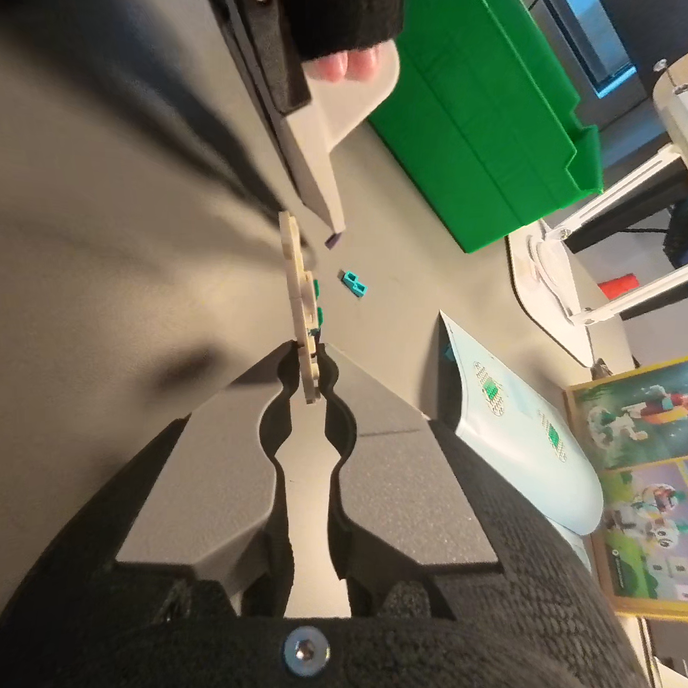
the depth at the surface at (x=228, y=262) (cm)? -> 18.5 cm.
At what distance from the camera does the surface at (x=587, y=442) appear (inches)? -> 14.4 in.
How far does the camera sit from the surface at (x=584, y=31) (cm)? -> 226.8 cm.
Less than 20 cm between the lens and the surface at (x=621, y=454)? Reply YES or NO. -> NO.
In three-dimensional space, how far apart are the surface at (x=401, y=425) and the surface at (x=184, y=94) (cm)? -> 21.3 cm.
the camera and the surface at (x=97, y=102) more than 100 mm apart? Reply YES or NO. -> YES.
